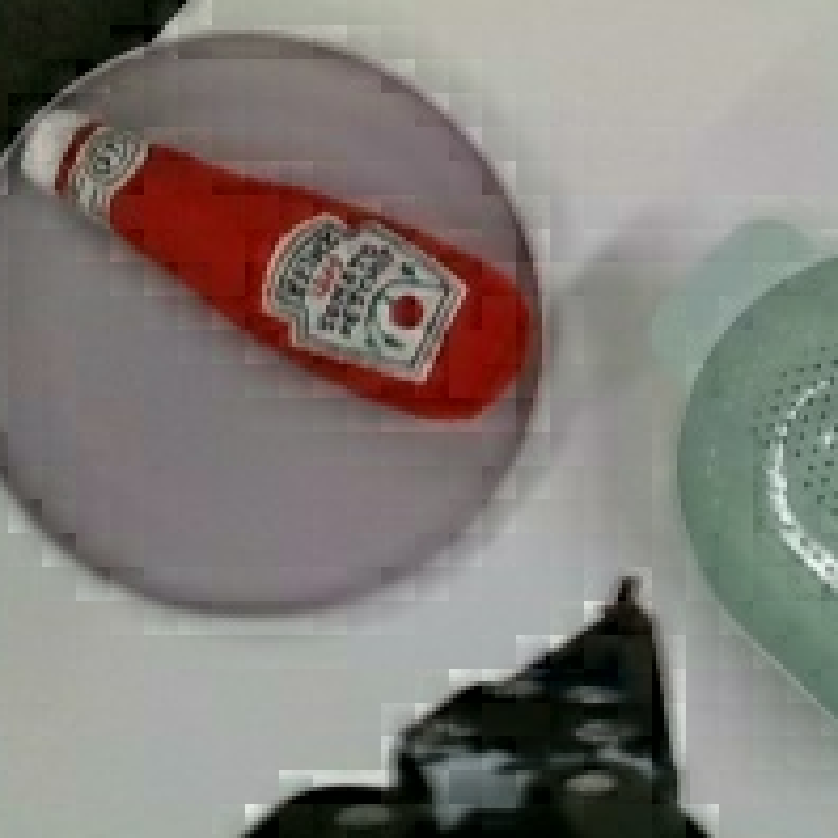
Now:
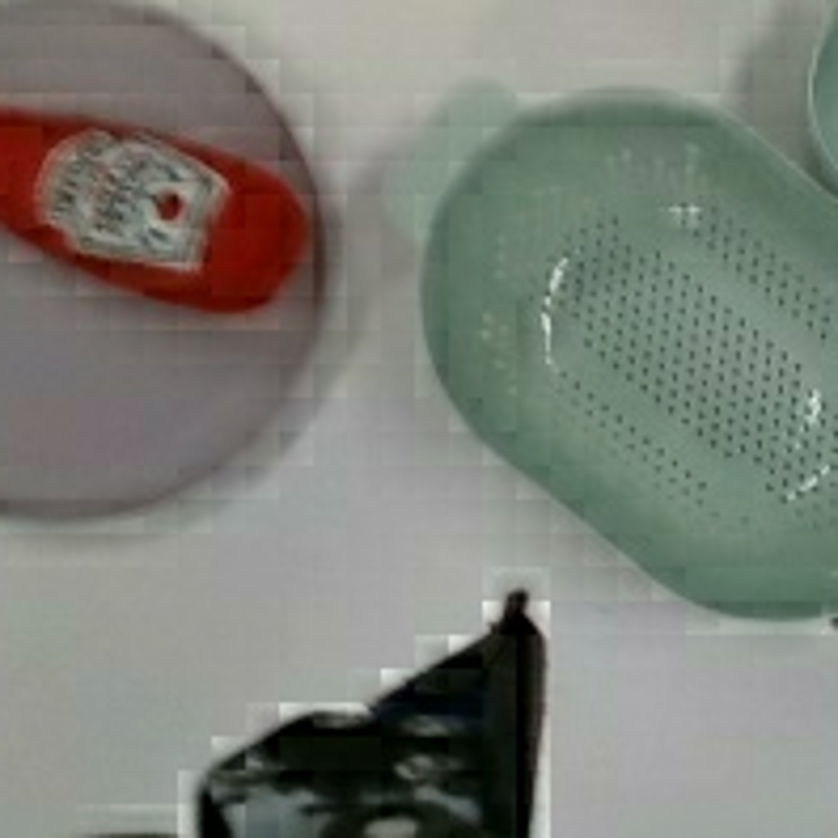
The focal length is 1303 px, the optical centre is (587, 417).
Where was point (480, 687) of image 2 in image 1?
on the gripper
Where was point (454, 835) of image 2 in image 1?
on the gripper
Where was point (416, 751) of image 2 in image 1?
on the gripper
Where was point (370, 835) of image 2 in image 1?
on the gripper
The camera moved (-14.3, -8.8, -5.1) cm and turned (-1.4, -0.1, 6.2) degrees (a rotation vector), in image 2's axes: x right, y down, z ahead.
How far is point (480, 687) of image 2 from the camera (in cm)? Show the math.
In image 1: it moves with the camera, so can't triangulate
Depth by eye ~ 13.2 cm
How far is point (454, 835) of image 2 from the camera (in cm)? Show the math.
In image 1: it moves with the camera, so can't triangulate
Depth by eye ~ 10.1 cm
